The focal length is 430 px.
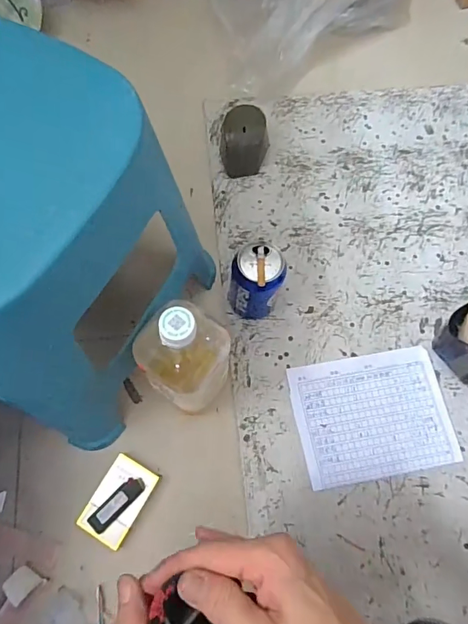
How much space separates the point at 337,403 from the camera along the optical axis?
0.558 m

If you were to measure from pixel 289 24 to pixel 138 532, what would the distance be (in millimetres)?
785

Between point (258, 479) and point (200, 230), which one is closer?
point (258, 479)

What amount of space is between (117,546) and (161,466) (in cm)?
9.6

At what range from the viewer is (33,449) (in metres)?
0.520

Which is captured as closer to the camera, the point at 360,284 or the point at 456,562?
the point at 456,562

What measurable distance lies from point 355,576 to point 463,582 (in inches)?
4.88

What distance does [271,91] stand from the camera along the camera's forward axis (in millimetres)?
731

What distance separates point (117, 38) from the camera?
77.1 cm

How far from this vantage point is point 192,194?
0.663 metres

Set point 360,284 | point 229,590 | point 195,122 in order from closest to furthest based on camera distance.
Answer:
point 229,590 < point 360,284 < point 195,122

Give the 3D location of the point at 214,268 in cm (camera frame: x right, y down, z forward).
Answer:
(-2.8, -6.2, 61.7)

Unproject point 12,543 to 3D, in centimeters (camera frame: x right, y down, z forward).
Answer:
(-25.3, 26.4, 48.5)

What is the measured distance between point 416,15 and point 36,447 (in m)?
0.974

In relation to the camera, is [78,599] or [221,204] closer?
[78,599]

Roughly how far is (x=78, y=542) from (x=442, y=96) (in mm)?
871

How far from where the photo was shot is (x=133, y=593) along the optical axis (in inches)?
11.19

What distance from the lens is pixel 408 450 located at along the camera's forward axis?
21.26 inches

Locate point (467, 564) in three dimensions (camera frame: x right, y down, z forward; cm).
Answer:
(26.6, 28.9, 50.5)

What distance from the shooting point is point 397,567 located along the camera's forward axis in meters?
0.498

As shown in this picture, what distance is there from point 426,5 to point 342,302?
64.5cm

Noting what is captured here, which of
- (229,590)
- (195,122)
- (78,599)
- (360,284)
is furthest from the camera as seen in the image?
(195,122)

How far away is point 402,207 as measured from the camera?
0.673 meters
